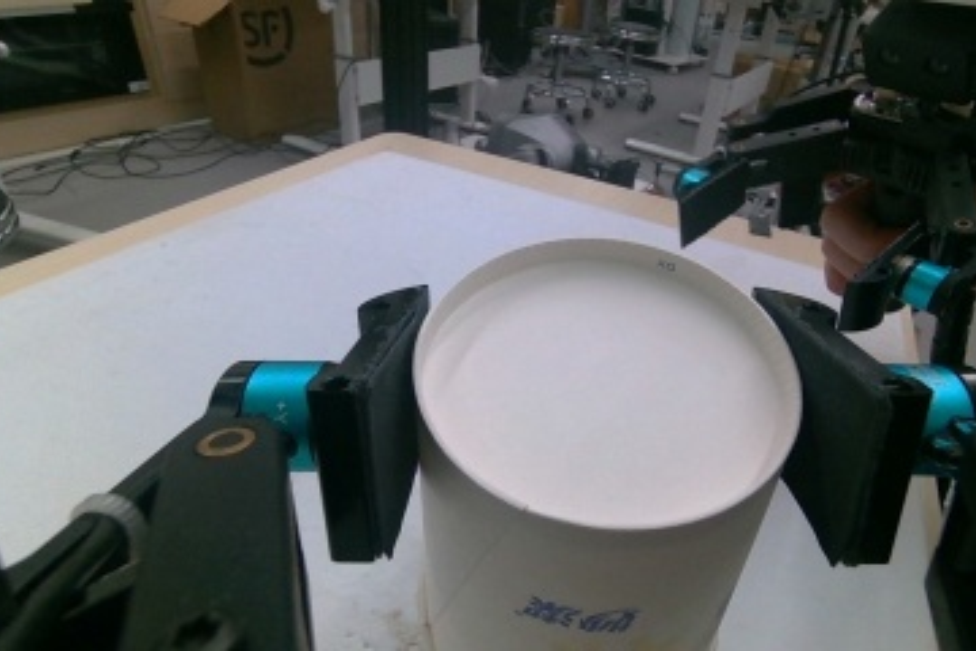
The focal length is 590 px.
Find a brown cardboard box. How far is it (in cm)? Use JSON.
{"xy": [253, 47], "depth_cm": 222.8}
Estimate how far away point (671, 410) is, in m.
0.087
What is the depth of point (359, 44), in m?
2.153
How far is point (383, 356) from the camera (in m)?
0.082
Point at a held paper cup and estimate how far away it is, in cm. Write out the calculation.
Location: (600, 448)
Edges: (421, 444), (790, 444)
Apparent span = 790 - 421 = 369 px
Physical span ≈ 5.1 cm
Distance from the camera = focal length × physical span / apparent span = 590 × 5.1 / 369 = 8.2 cm
